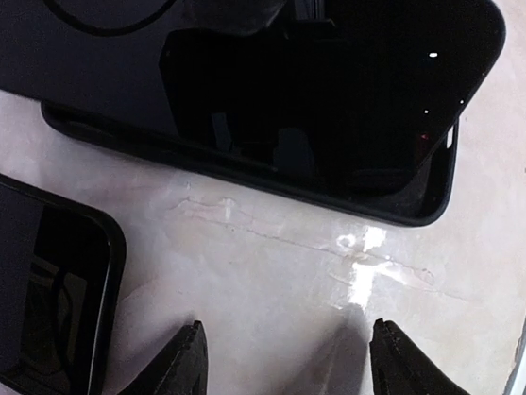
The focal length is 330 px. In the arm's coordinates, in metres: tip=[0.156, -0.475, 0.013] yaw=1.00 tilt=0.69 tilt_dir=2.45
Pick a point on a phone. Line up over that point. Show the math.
Phone: pixel (53, 251)
Going straight down, the gripper lands at: (286, 335)
Offset right in the image ≈ -0.077 m
Offset up in the image ≈ 0.025 m
Image right, in the arm's axes = (cos(yaw), sin(yaw)) = (cos(1.00), sin(1.00)) = (0.540, 0.841)
Image up, in the arm's axes = (-sin(yaw), cos(yaw)) = (-0.841, 0.540)
Move = offset right × image right + offset up × image up = -0.077 × (0.540, 0.841) + 0.025 × (-0.841, 0.540) = (-0.063, -0.051) m
Target = tip + move = (0.156, -0.475) + (-0.063, -0.051) = (0.093, -0.526) m
Distance to move = √((-0.063)² + (-0.051)²) = 0.081 m
Lined up to begin with (within 0.02 m)? 0.081 ≥ 0.02, so no
